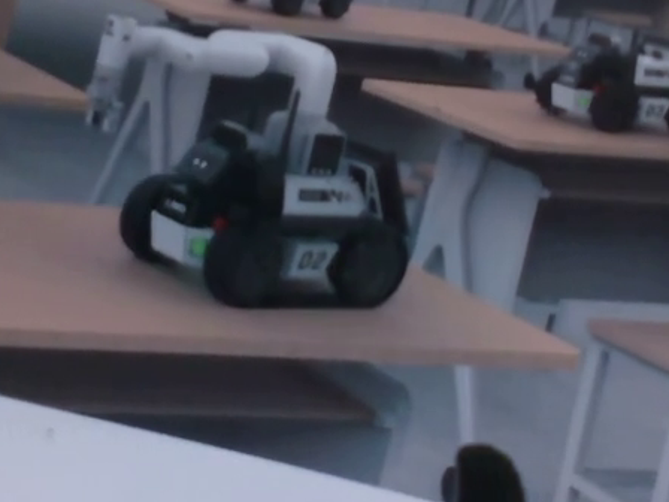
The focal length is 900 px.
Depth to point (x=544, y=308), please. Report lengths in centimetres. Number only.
18.8
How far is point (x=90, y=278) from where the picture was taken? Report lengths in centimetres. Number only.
20.5
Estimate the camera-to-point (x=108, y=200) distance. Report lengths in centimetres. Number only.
20.6
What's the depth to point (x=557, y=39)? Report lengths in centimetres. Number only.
19.6
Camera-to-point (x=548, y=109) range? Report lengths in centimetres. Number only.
19.5
